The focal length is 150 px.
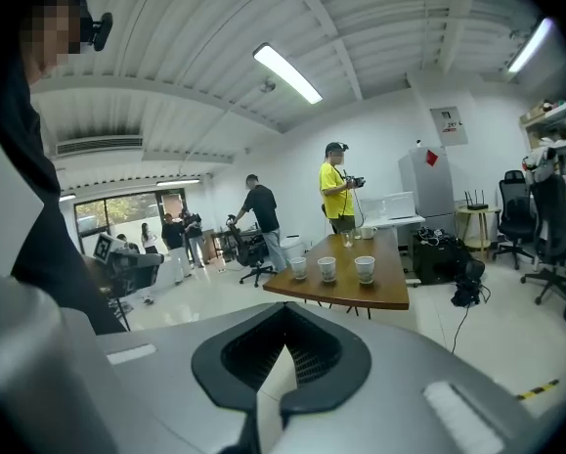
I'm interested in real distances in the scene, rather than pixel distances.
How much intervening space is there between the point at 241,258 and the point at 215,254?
2.997 meters

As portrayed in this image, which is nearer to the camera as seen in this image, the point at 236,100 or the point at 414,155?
the point at 414,155

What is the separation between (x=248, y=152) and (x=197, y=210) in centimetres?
278.0

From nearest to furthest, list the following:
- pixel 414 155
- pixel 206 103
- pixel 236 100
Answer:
pixel 414 155, pixel 206 103, pixel 236 100

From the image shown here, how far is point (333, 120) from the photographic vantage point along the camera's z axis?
2298mm

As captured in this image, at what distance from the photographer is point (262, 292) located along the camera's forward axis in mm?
2016

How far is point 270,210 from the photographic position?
85.10 inches

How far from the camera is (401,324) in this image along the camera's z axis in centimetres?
87.5

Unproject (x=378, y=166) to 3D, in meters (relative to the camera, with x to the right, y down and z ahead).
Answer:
(1.533, -0.977, 2.030)

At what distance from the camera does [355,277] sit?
0.562 m

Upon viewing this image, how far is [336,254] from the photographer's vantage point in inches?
34.02

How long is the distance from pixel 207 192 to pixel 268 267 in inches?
152.46

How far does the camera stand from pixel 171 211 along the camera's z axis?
4262 mm

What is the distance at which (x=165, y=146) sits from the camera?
2.426m

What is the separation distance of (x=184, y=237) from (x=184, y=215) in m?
0.640

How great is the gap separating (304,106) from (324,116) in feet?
1.384

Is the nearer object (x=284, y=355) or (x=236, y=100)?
(x=284, y=355)

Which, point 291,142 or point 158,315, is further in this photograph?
point 291,142

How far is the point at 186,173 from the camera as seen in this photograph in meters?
4.220

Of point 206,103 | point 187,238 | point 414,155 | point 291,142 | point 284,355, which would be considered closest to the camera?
point 284,355

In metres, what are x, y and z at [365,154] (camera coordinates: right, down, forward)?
(1.357, -1.220, 2.123)

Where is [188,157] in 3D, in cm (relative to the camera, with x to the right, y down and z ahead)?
(-212.0, -156.9, 281.4)

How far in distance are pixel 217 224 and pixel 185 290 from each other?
2995 mm
